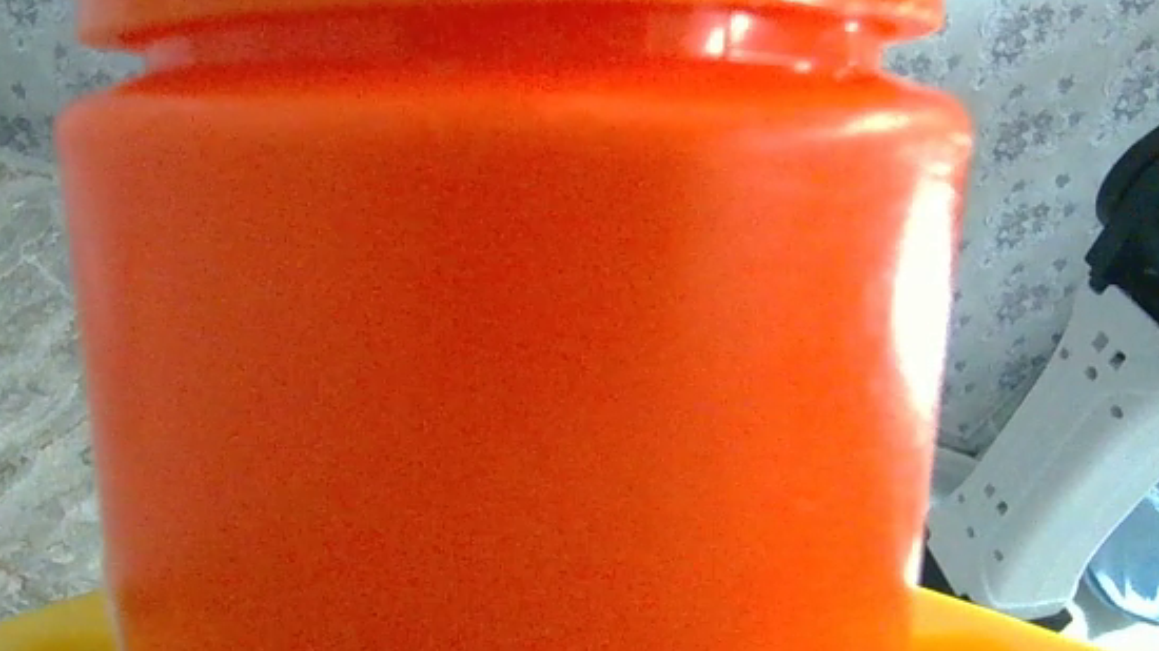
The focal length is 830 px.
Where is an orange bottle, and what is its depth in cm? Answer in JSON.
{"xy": [513, 411], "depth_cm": 4.6}
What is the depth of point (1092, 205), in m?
0.681
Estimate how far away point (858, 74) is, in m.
0.052
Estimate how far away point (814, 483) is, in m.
0.050
